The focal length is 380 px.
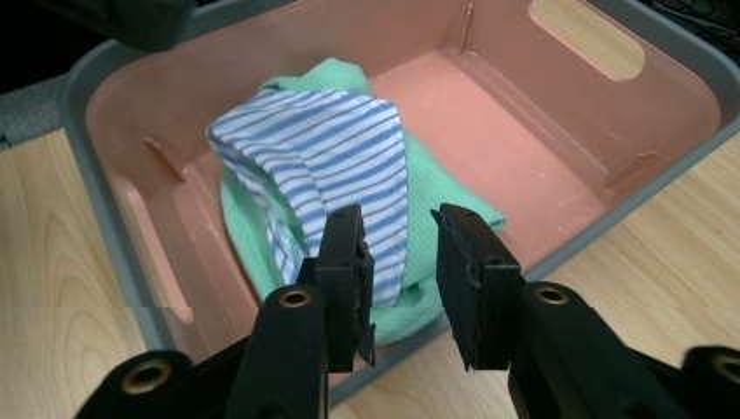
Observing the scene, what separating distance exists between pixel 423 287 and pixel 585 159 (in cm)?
15.3

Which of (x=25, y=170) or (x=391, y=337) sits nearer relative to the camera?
(x=391, y=337)

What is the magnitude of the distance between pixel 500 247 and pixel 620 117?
0.663ft

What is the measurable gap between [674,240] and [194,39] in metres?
0.301

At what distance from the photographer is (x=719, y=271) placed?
0.224 m

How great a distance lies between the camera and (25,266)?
0.219 meters

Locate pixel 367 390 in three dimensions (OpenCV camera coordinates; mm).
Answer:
(-1, 91, 189)

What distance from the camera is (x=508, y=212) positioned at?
235mm

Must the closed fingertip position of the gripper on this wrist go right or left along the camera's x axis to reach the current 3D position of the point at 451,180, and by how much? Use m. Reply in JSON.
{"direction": "right", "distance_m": 0.036}

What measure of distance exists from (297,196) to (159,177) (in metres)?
0.097

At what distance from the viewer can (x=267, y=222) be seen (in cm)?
20.5

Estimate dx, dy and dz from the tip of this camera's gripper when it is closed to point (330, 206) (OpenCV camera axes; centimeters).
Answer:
(-3.0, -0.8, 9.2)

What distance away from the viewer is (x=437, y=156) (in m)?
0.255

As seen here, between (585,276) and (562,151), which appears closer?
(585,276)

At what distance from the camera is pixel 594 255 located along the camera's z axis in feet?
0.742

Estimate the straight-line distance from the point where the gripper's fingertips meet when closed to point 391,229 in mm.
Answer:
93

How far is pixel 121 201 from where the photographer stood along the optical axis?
0.152 m

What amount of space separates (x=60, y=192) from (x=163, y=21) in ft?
0.643

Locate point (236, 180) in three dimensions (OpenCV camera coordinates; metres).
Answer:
(-0.080, -0.017, 0.228)

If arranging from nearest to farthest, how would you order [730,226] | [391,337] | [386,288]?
[391,337] → [386,288] → [730,226]

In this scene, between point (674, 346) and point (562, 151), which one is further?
point (562, 151)

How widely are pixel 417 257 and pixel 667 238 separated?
0.163m

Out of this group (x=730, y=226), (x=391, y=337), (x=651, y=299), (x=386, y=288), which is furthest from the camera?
(x=730, y=226)

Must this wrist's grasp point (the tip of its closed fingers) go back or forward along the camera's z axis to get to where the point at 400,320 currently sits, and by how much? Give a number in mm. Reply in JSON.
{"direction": "forward", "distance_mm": 57}

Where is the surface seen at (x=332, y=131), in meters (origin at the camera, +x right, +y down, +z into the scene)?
(-0.021, -0.045, 0.221)

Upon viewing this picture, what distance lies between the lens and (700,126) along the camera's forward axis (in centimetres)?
18.5

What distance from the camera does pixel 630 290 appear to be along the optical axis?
217mm
